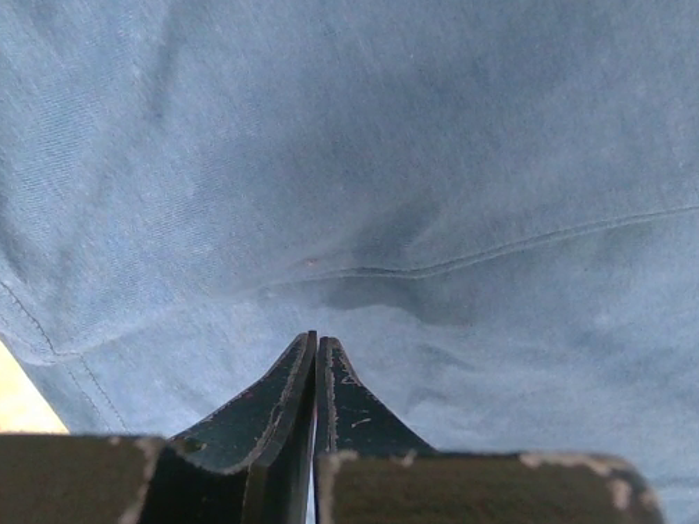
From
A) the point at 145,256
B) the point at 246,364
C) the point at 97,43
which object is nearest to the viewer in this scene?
the point at 97,43

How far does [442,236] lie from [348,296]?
34mm

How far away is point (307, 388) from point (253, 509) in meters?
0.059

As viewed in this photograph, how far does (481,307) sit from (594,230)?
0.037m

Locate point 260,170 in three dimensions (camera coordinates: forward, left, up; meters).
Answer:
(0.133, 0.022, 0.022)

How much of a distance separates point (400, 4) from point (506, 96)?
0.106ft

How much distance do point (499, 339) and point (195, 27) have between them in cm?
11.9

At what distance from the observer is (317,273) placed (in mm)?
157

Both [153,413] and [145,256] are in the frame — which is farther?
[153,413]

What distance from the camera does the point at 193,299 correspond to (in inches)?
5.98

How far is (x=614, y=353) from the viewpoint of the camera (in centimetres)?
17.0

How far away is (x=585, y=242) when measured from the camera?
0.148m

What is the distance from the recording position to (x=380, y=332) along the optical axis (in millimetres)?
168

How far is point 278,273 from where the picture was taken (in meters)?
0.153

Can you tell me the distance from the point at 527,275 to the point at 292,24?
91 millimetres

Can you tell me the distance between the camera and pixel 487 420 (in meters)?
0.189

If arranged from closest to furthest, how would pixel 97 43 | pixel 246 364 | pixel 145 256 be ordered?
pixel 97 43 → pixel 145 256 → pixel 246 364

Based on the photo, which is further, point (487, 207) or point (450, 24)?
point (487, 207)

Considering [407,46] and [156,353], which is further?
[156,353]

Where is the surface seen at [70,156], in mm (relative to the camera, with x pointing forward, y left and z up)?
(123, 64, 24)

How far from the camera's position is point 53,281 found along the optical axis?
0.445 ft

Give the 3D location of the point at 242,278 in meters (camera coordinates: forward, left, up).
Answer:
(0.151, 0.030, -0.005)

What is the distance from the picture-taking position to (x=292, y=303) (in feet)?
0.541
